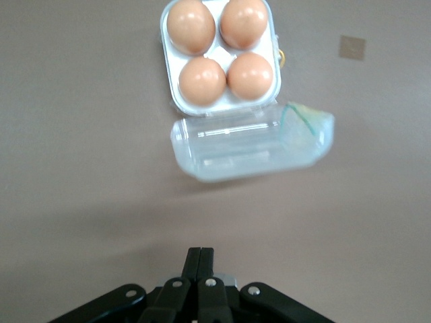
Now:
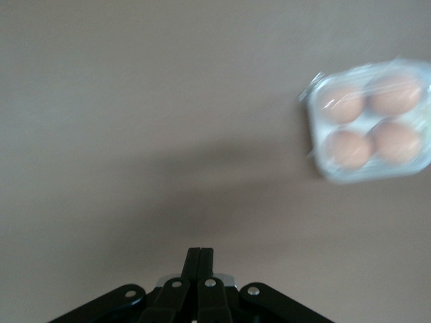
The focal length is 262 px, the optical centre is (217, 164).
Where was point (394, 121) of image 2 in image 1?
[246, 52]
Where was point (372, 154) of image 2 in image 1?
[226, 89]
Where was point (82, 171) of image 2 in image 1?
out of view
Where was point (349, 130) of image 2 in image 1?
[202, 62]
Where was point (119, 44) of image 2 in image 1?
out of view
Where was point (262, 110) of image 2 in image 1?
[115, 50]
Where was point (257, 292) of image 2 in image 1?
on the gripper
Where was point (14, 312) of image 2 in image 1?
out of view
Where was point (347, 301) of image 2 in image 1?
hidden
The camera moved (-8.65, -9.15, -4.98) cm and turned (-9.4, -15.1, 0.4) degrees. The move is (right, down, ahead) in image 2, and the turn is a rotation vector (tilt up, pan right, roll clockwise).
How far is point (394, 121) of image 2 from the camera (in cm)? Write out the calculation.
Same point in image 1: (246, 52)
Lens distortion: small
Without the rotation = (246, 52) rotated by (9.4, 15.1, -0.4) degrees = (325, -15)
Parallax in y = -15 − 121 = -136 px
Pixels from centre = -15 − 164 = -179 px
Depth = (focal length × move down − pixels from centre × move ahead) ÷ parallax = (262 × (-9.15) − (-179) × (-4.98)) ÷ (-136) = (-2397.3 − 891.42) ÷ (-136) = -3288.72 ÷ (-136) = 24.2 cm
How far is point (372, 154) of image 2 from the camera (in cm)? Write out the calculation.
Same point in image 1: (226, 89)
Lens distortion: small
Without the rotation = (226, 89) rotated by (9.4, 15.1, -0.4) degrees = (300, 34)
Parallax in y = 34 − 154 = -120 px
Pixels from centre = 34 − 164 = -130 px
Depth = (focal length × move down − pixels from centre × move ahead) ÷ parallax = (262 × (-9.15) − (-130) × (-4.98)) ÷ (-120) = (-2397.3 − 647.4) ÷ (-120) = -3044.7 ÷ (-120) = 25.4 cm
